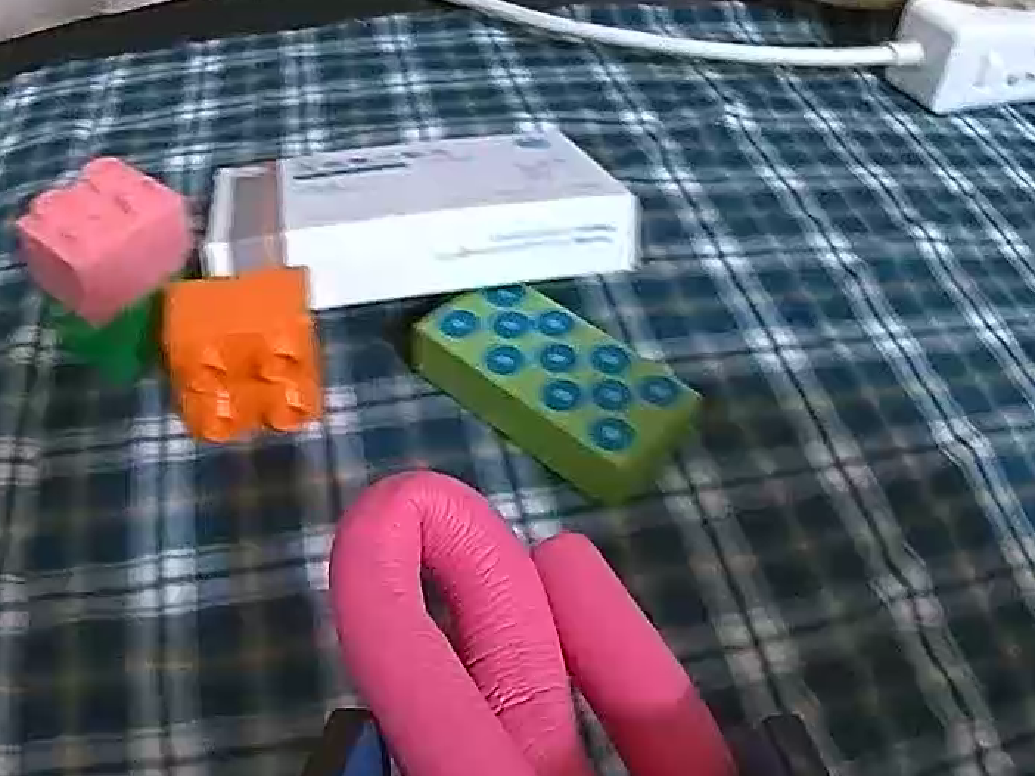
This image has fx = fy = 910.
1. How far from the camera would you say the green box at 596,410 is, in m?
Approximately 0.189 meters
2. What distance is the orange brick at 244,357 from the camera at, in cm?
Approximately 17.7 centimeters
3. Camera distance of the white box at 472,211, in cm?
Approximately 19.6 centimeters
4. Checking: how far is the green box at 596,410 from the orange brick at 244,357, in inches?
Approximately 2.9 inches
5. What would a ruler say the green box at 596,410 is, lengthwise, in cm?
Approximately 6.2 centimeters
